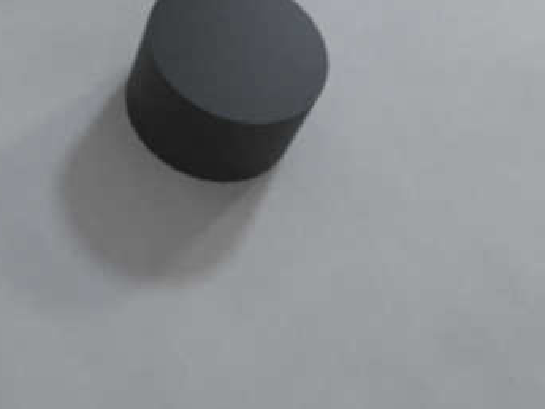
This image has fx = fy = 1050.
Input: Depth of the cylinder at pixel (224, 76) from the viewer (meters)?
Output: Somewhere near 0.307 m.
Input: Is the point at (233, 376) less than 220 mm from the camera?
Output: no
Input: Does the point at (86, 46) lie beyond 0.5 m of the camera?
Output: no
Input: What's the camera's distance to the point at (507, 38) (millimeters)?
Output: The depth is 403 mm.
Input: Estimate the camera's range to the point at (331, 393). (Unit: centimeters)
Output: I'd estimate 30.3 cm.
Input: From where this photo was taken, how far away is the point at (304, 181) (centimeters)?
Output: Roughly 33.9 cm.
